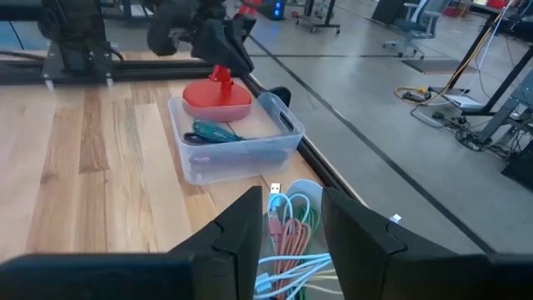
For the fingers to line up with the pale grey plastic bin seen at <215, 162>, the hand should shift 8 cm to the left.
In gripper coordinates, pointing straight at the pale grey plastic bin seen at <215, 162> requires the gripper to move down.
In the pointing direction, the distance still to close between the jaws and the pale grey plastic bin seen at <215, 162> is 26 cm.
